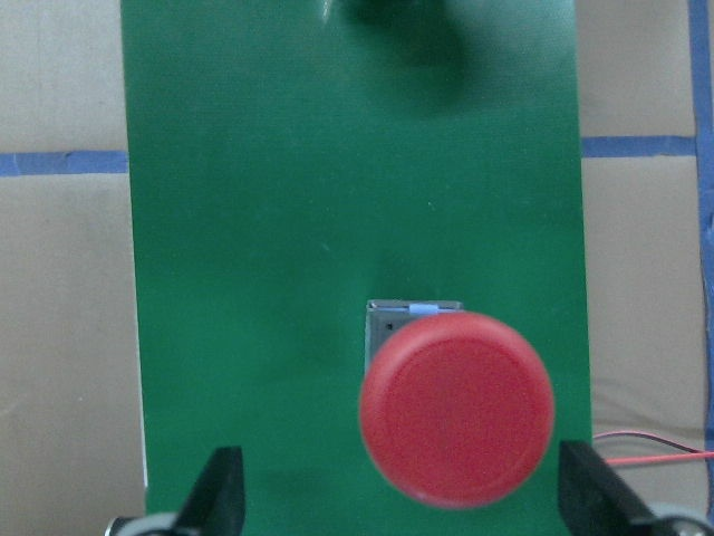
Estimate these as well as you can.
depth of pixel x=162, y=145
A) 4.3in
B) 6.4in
B) 6.4in

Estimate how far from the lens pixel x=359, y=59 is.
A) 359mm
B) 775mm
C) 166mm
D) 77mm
C) 166mm

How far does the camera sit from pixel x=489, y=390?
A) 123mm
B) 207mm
A) 123mm

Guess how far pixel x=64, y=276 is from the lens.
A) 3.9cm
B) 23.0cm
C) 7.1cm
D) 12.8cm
B) 23.0cm

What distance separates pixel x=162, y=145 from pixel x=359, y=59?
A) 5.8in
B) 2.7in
B) 2.7in

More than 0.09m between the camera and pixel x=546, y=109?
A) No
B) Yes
B) Yes

